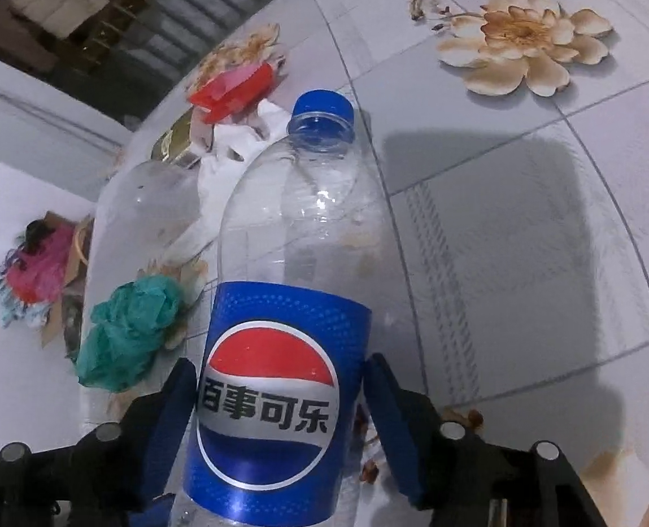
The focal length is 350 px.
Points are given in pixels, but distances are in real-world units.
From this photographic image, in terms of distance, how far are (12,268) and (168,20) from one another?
1.842 m

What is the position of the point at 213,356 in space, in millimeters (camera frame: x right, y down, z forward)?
(-34, 29, 101)

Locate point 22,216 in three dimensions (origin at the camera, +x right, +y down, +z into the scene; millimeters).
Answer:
(-1217, -215, 1018)

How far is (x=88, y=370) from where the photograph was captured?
0.215 meters

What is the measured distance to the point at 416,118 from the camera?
0.172 metres

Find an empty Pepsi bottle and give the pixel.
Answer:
(276,404)

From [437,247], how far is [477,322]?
0.122ft

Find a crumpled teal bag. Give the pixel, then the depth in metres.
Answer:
(135, 325), 0.209 metres

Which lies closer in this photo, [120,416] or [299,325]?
[299,325]

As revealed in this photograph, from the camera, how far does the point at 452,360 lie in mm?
125

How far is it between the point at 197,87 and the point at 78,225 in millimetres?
1147

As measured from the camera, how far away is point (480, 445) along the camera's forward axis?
2.81 inches

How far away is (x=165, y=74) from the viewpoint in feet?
6.881

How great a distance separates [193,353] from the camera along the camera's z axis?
219 millimetres

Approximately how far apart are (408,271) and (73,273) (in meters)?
1.278

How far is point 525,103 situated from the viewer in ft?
0.445

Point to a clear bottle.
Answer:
[292,330]

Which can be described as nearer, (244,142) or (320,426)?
(320,426)

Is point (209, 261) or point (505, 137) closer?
point (505, 137)

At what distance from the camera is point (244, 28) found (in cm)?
35.2
